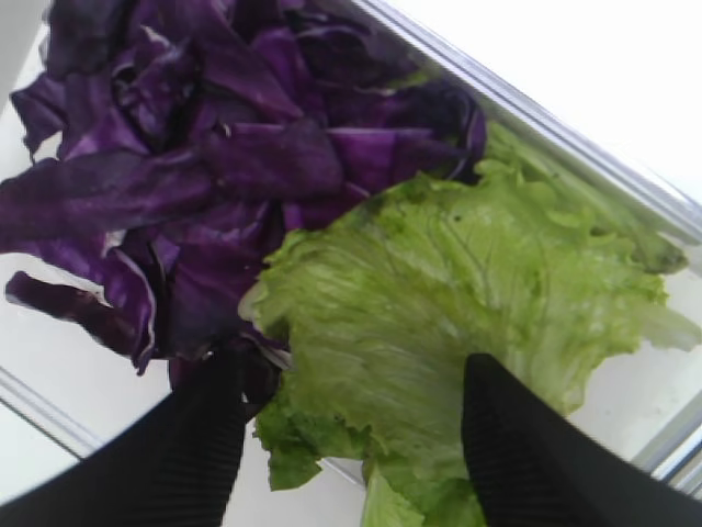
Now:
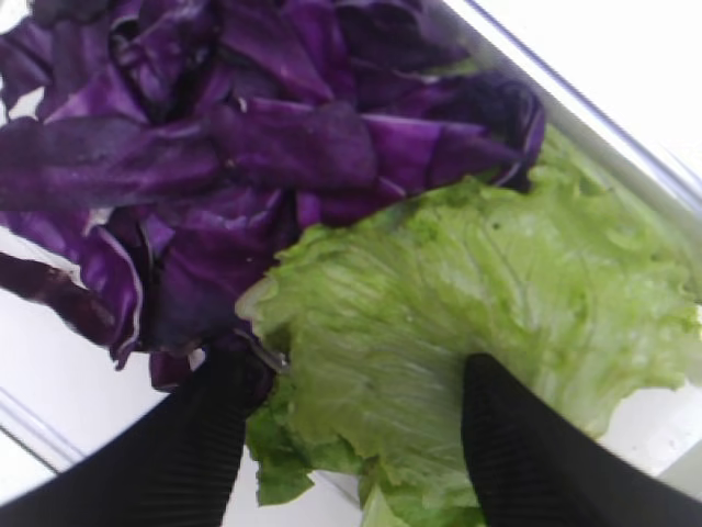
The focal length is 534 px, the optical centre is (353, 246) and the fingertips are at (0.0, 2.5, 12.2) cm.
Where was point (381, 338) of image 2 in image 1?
[364, 327]
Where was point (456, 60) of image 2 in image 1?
[409, 73]
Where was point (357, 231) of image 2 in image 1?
[331, 231]
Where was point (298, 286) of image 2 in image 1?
[288, 284]
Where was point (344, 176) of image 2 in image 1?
[315, 184]
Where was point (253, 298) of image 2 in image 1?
[250, 299]
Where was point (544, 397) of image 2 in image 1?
[515, 373]
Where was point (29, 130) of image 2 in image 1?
[49, 169]
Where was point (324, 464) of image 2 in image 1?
[329, 451]
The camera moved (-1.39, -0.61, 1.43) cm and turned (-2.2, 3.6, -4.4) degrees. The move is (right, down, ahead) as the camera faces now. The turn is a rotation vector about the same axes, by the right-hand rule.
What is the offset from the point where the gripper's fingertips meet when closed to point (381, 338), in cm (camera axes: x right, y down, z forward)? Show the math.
Match in image 1: (364, 327)
Lens distortion: small
Without the rotation = (364, 327) rotated by (2.2, -3.6, 4.4) degrees = (325, 306)
Shift in x = 325 - 381 = -56 px
Pixels from centre = 325 - 353 = -28 px
Depth = (focal length * move right - pixels from centre * move ahead) / shift = (534 * (-1.39) - (-28) * 1.43) / (-56) = (-742.26 - (-40.04)) / (-56) = -702.22 / (-56) = 12.5 cm
Right of the camera = (x - centre x) * depth / focal length = (381 - 353) * 12.5 / 534 = 0.7 cm
Down from the camera = (y - centre y) * depth / focal length = (338 - 246) * 12.5 / 534 = 2.2 cm
From the fingertips = (right, down, depth) - fingertips = (0.7, 2.2, 12.5) - (0.0, 2.5, 12.2) = (0.7, -0.3, 0.3) cm
If I closed now, would that point be between the fingertips? yes
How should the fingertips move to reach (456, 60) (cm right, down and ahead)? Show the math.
Match in image 1: (409, 73)
Lens distortion: small
Without the rotation = (409, 73) rotated by (2.2, -3.6, 4.4) degrees = (390, 55)
Shift in x = 390 - 456 = -66 px
Pixels from centre = 390 - 353 = 37 px
Depth = (focal length * move right - pixels from centre * move ahead) / shift = (534 * (-1.39) - 37 * 1.43) / (-66) = (-742.26 - 52.91) / (-66) = -795.17 / (-66) = 12.0 cm
Right of the camera = (x - centre x) * depth / focal length = (456 - 353) * 12.0 / 534 = 2.3 cm
Down from the camera = (y - centre y) * depth / focal length = (60 - 246) * 12.0 / 534 = -4.2 cm
From the fingertips = (right, down, depth) - fingertips = (2.3, -4.2, 12.0) - (0.0, 2.5, 12.2) = (2.3, -6.7, -0.2) cm
If I closed now, would that point be between the fingertips? no
